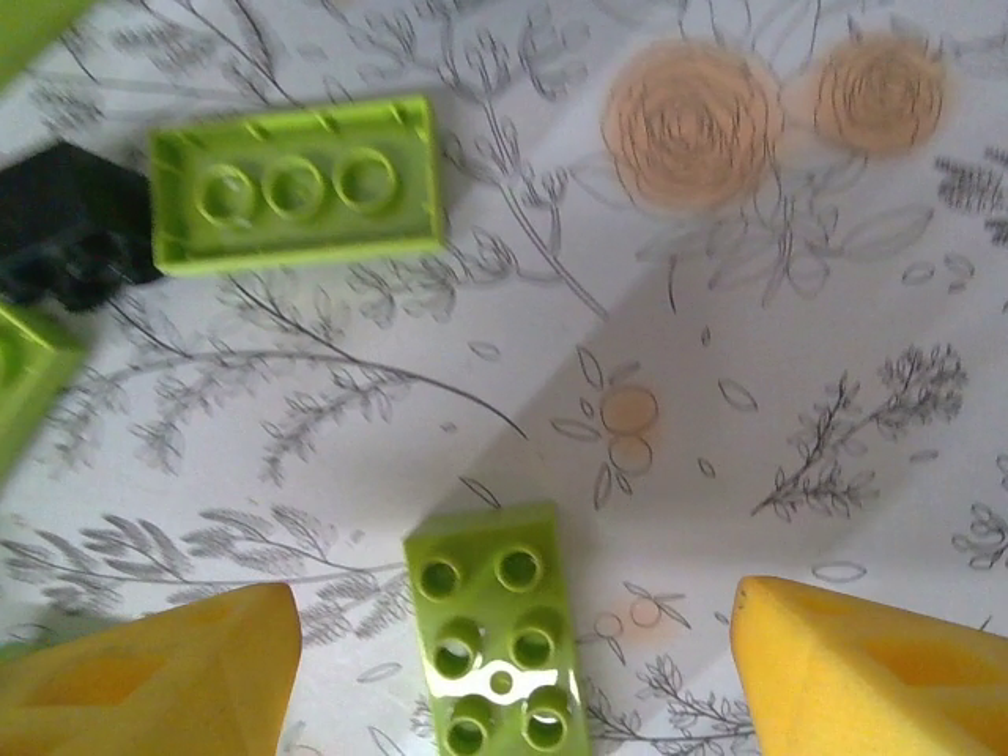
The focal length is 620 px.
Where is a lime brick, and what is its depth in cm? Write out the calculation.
Pixel: (496, 648)
Edge pixels: (420, 648), (573, 625)
Size in the image = sqrt((573 - 420)^2 + (648 - 625)^2) = 155 px
Real size ≈ 3.2 cm
Depth = focal length * real size / size in the image = 620 * 3.2 / 155 = 12.8 cm
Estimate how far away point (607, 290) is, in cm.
14.0
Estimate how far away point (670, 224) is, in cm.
13.9
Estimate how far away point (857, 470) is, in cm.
13.6
